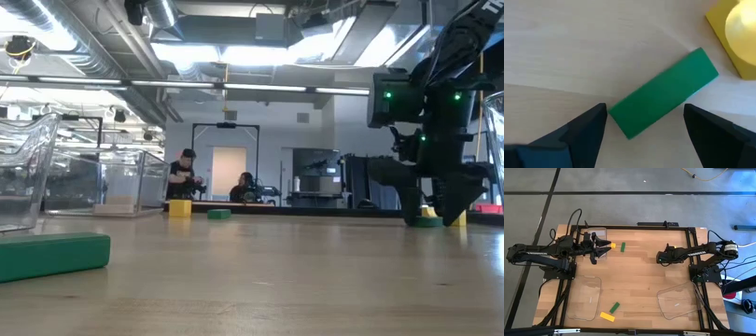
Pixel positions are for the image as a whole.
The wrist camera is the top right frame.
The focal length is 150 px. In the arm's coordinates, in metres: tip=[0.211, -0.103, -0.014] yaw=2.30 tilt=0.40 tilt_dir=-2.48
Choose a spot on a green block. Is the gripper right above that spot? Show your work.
Green block: at (664, 93)
Where the gripper would land: (647, 110)
Offset right in the image ≈ 0.011 m
Offset up in the image ≈ 0.013 m
Image right, in the arm's axes = (cos(yaw), sin(yaw)) = (cos(2.30), sin(2.30)) = (-0.666, 0.746)
Image up, in the arm's axes = (-sin(yaw), cos(yaw)) = (-0.746, -0.666)
Move = offset right · image right + offset up · image up = 0.011 · (-0.666, 0.746) + 0.013 · (-0.746, -0.666) = (-0.017, 0.000) m
Goal = tip + move = (0.211, -0.103) + (-0.017, 0.000) = (0.194, -0.103) m
Length of the move = √((-0.017)² + 0.000²) = 0.017 m
Lined up (within 0.02 m)? 0.017 < 0.02, so yes
